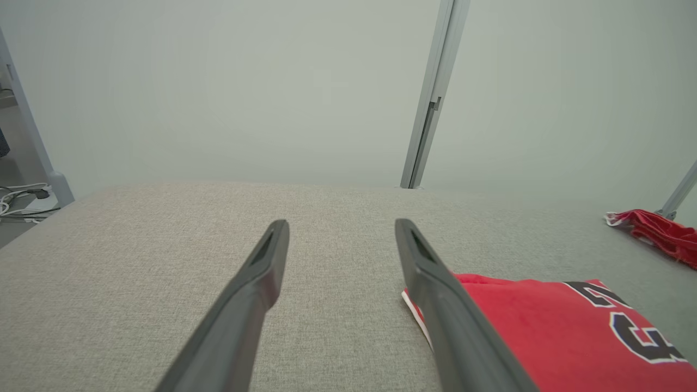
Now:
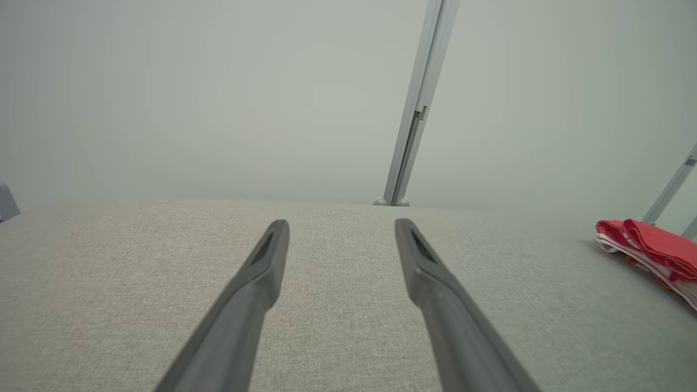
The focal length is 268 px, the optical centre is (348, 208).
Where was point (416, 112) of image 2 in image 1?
[431, 103]
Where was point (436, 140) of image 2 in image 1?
[450, 129]
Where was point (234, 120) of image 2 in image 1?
[264, 112]
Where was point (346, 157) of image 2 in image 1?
[365, 146]
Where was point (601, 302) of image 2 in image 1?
[595, 264]
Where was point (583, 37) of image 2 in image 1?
[594, 28]
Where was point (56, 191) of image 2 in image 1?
[106, 178]
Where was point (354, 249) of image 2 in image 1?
[374, 217]
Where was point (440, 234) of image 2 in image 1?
[450, 209]
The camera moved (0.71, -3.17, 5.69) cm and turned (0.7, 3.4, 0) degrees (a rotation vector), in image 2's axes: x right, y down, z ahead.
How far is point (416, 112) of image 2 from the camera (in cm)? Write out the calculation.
In image 1: (431, 103)
Lens distortion: small
Corrected for the turn = (431, 103) rotated by (-0.7, -3.4, 0) degrees = (414, 108)
Parallax in y = 108 - 112 = -4 px, too small to triangulate
Depth by eye ~ 67.6 cm
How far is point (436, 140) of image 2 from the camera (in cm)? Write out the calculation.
In image 1: (450, 129)
Lens distortion: small
Corrected for the turn = (450, 129) rotated by (-0.7, -3.4, 0) degrees = (432, 134)
Parallax in y = 134 - 140 = -6 px, too small to triangulate
Depth by eye ~ 71.8 cm
